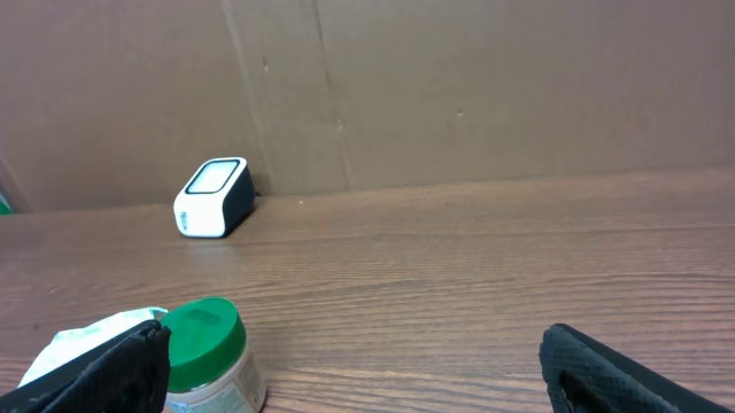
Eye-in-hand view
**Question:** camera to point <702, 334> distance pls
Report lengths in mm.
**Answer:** About 295 millimetres

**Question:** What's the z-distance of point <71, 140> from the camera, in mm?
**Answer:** About 737 millimetres

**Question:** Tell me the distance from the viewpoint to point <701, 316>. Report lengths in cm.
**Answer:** About 31.1 centimetres

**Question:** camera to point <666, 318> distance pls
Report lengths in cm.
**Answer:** About 31.4 centimetres

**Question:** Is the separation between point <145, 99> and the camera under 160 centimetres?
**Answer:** Yes

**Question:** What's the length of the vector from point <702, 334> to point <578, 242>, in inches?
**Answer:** About 5.8 inches

